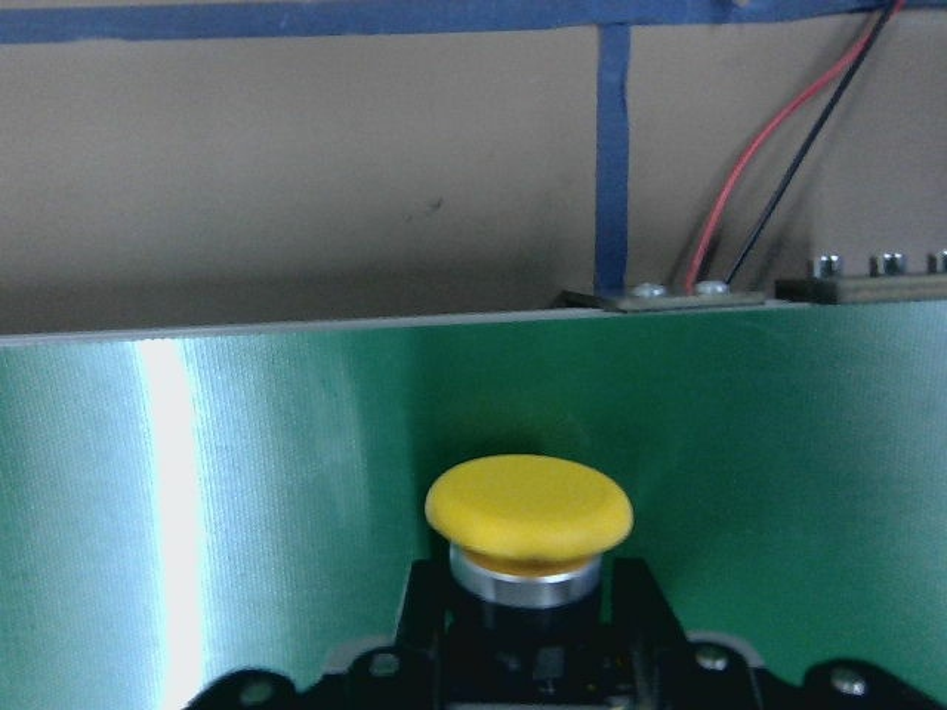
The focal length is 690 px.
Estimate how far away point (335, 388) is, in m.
0.154
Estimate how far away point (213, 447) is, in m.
0.156
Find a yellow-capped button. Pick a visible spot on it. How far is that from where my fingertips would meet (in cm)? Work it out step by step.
Where the fingertips would meet: pixel (527, 602), depth ≈ 16.0 cm
Yellow-capped button: pixel (524, 514), depth ≈ 13.7 cm
Ahead = object depth - fingertip depth = 13.7 - 16.0 = -2.3 cm
Right of the fingertips ≈ -0.2 cm
Down from the fingertips ≈ -2.6 cm
Total distance = √(ahead² + right² + down²) = √((-2.3)² + (-0.2)² + (-2.6)²) = 3.5 cm
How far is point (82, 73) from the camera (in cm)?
21.3
